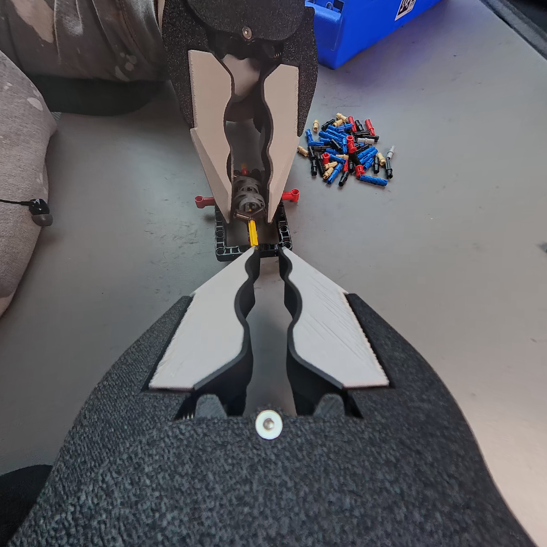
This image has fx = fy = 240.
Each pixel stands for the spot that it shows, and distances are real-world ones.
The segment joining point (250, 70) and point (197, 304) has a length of 17 centimetres.
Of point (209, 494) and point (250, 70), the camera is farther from point (250, 70).
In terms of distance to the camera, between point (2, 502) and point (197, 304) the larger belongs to point (2, 502).
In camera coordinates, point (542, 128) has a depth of 24 centimetres.
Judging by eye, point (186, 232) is 20 centimetres from the camera.
